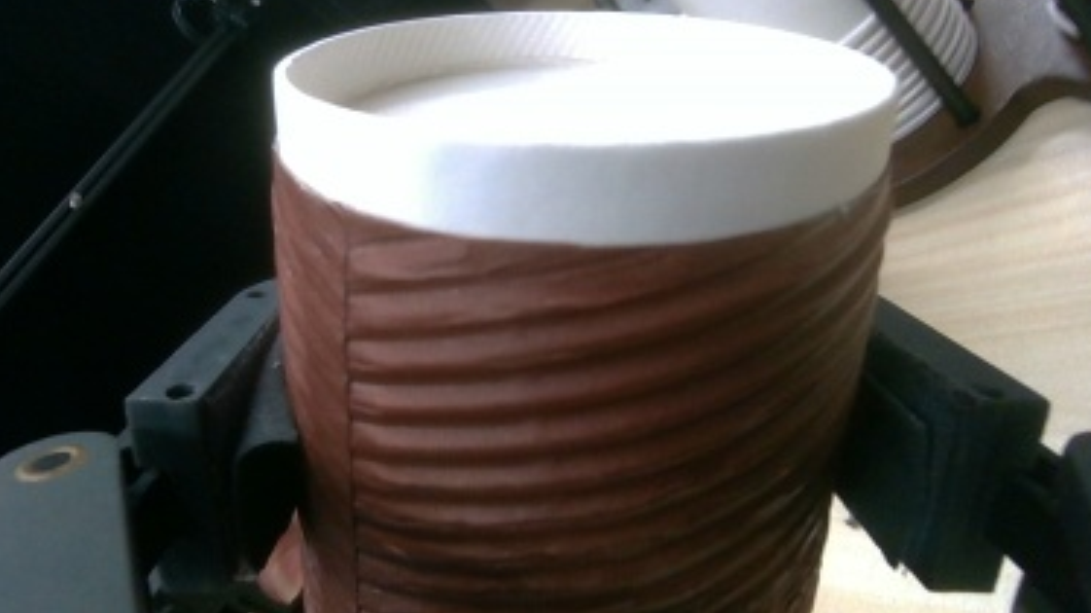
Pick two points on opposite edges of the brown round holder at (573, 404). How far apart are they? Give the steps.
Actual size ≈ 6.1 cm
Edges: (290, 390), (850, 399)
Size in the image = √((850 − 290)² + (399 − 390)²) = 560 px
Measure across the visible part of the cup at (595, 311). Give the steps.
Actual size ≈ 6.2 cm
Edges: (282, 314), (871, 310)
Size in the image = √((871 − 282)² + (314 − 310)²) = 589 px
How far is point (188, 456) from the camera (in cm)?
6.4
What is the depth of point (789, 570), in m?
0.072
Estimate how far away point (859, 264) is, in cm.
6.2
